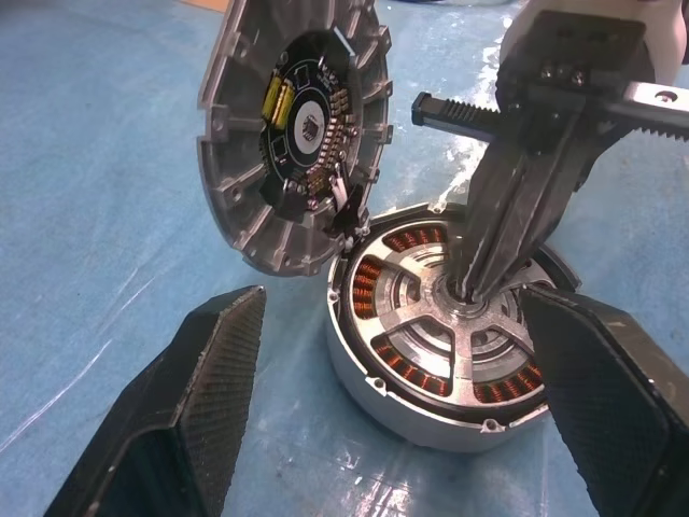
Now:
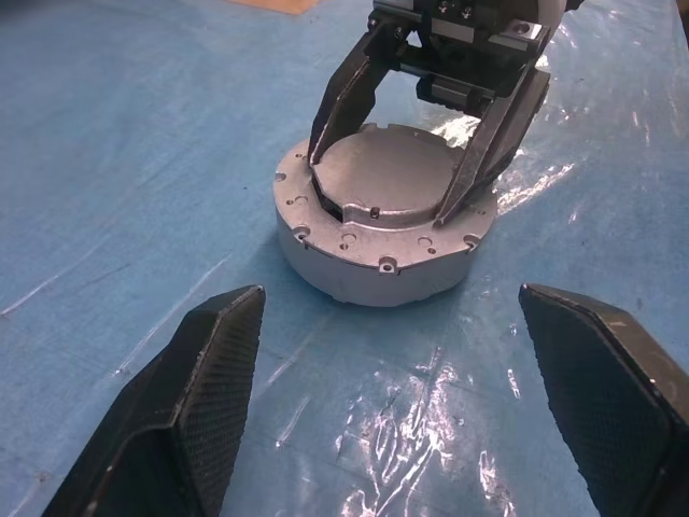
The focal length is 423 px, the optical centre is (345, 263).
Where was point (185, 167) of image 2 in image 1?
[196, 239]
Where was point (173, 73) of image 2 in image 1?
[170, 107]
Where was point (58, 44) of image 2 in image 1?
[29, 66]
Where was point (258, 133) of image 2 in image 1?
hidden
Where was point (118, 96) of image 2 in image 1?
[107, 138]
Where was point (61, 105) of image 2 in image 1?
[37, 150]
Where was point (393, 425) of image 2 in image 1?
out of view
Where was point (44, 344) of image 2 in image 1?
out of view
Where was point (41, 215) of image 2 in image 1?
[20, 314]
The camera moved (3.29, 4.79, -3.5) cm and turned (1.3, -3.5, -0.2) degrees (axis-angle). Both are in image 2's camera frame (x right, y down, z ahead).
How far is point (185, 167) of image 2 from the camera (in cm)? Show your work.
In image 1: (196, 239)
Lens distortion: small
Corrected for the turn = (196, 239) rotated by (-1.3, 3.5, 0.2) degrees = (225, 249)
Disparity in y = 249 - 167 = 82 px
Pixels from centre = 249 - 263 = -14 px
Depth = (focal length * move down - pixels from centre * move ahead) / disparity = (423 * 4.79 - (-14) * (-3.5)) / 82 = (2026.17 - 49) / 82 = 1977.17 / 82 = 24.1 cm
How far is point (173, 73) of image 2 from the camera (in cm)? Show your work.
In image 1: (170, 107)
Lens distortion: small
Corrected for the turn = (170, 107) rotated by (-1.3, 3.5, 0.2) degrees = (201, 121)
Disparity in y = 121 - 73 = 48 px
Pixels from centre = 121 - 263 = -142 px
Depth = (focal length * move down - pixels from centre * move ahead) / disparity = (423 * 4.79 - (-142) * (-3.5)) / 48 = (2026.17 - 497) / 48 = 1529.17 / 48 = 31.9 cm
